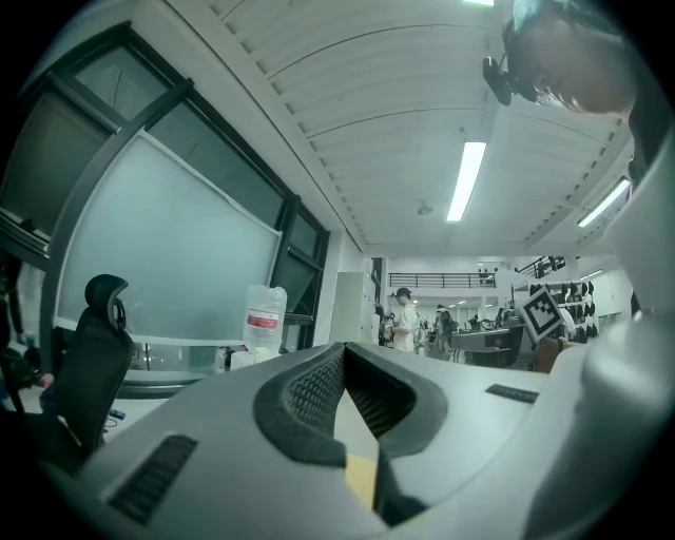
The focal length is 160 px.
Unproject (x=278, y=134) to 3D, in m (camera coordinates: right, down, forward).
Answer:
(-0.571, -1.244, 1.179)

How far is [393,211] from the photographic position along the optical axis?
2439 millimetres

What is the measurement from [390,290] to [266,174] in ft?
16.986

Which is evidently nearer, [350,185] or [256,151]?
[256,151]

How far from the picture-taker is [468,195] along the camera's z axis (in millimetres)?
1364

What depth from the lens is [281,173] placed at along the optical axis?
1.603 m

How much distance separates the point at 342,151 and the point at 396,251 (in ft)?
7.952

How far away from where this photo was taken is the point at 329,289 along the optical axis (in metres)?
2.394

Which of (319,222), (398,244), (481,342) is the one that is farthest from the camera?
(398,244)

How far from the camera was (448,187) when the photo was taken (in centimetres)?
173.3

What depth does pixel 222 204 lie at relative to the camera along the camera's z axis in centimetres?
111.9

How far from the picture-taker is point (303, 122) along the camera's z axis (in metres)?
1.257

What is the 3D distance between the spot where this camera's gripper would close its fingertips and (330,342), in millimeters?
2255

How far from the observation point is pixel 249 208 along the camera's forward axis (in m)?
1.478

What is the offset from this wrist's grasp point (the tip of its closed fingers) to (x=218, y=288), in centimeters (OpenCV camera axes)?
(-101.1, 12.4, 101.7)

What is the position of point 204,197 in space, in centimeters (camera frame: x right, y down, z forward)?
(-106.8, -54.7, 96.7)

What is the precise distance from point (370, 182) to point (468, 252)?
8.396 ft

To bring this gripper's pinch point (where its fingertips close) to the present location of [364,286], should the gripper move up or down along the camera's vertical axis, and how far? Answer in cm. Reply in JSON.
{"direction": "down", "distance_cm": 22.4}

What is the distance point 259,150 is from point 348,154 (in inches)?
37.78

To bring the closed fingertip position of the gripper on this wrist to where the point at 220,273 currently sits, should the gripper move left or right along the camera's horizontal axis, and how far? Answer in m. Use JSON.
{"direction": "left", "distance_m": 1.002}

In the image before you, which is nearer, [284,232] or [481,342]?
[481,342]

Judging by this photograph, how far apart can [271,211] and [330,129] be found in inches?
44.34

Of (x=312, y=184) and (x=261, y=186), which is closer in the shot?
(x=261, y=186)

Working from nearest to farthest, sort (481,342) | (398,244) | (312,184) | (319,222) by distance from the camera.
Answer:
(481,342) < (312,184) < (319,222) < (398,244)

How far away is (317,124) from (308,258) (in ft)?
5.267

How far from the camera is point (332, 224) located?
8.335 feet

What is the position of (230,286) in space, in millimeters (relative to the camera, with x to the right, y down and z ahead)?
(-961, 169, 1230)
